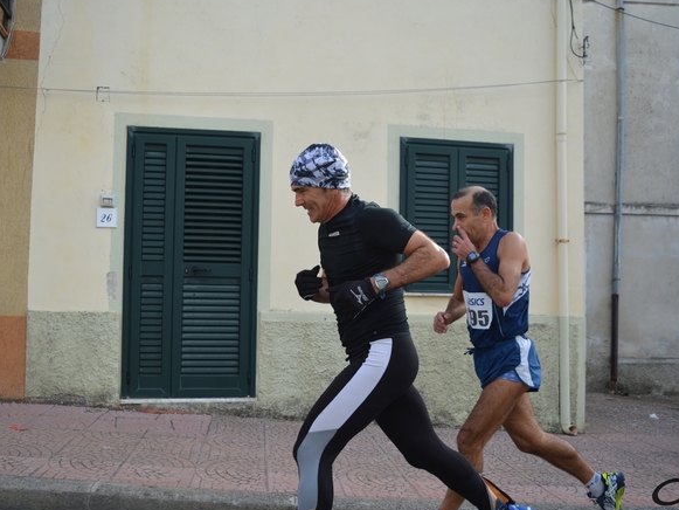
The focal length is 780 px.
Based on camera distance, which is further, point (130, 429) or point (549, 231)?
point (549, 231)

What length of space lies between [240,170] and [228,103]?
673 millimetres

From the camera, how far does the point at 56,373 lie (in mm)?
7394

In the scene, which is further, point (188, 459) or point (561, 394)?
point (561, 394)

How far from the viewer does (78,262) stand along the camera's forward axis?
7441mm

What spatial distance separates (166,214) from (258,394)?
1.97 m

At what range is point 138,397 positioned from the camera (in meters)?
7.47

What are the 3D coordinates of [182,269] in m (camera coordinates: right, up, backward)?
(-1.52, -0.14, -7.55)

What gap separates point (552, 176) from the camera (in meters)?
8.24

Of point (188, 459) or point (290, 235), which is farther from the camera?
point (290, 235)

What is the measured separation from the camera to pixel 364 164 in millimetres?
7921

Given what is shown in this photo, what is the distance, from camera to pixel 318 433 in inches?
130

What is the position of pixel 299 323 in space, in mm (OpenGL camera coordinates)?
(-394, -679, -7692)

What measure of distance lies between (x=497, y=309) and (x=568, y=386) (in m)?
4.30

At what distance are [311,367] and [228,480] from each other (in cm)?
267

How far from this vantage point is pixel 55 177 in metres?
7.46

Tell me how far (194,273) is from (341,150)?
6.31 feet

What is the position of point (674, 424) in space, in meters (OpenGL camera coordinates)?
(3.93, -1.98, -9.08)

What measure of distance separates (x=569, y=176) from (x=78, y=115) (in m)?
5.02

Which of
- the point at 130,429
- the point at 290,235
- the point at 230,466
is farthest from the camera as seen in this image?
the point at 290,235

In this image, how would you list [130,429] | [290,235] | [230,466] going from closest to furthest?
[230,466] → [130,429] → [290,235]

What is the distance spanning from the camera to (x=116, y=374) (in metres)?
7.40

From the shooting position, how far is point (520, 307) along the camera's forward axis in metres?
4.11
